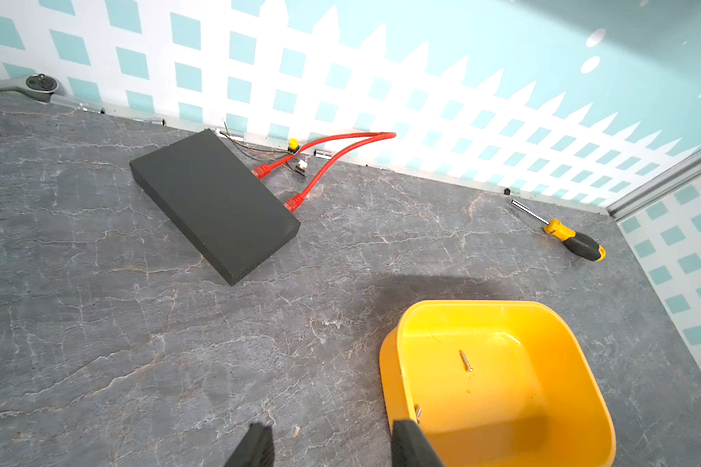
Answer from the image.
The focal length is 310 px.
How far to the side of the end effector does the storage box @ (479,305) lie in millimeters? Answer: right: 167
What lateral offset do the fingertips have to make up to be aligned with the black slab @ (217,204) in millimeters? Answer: left: 117
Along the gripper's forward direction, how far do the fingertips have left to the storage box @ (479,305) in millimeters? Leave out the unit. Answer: 222
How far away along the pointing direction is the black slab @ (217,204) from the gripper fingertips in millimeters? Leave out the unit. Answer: 257
